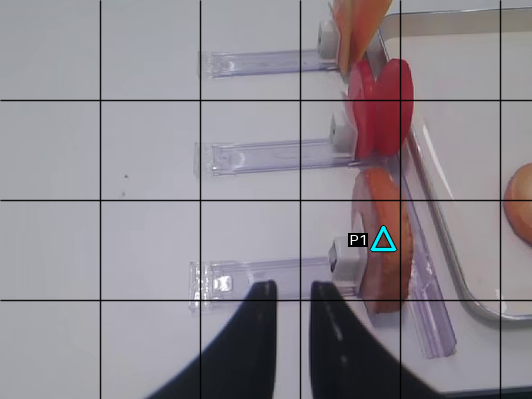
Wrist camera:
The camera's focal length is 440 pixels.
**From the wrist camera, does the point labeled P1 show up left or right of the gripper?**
Right.

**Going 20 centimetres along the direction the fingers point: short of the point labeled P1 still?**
No.

